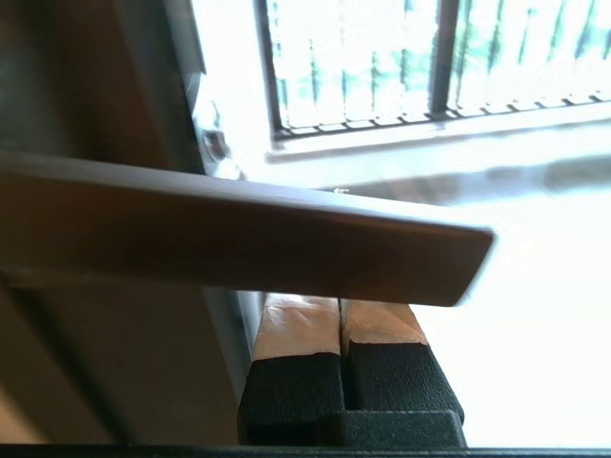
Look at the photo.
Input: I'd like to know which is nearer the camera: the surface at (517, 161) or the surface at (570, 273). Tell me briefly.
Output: The surface at (570, 273) is in front.
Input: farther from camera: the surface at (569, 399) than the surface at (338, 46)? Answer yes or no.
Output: No.
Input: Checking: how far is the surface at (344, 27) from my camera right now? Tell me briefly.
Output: It's about 5.6 feet away.
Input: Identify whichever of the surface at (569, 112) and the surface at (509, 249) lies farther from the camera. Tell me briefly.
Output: I think the surface at (569, 112).
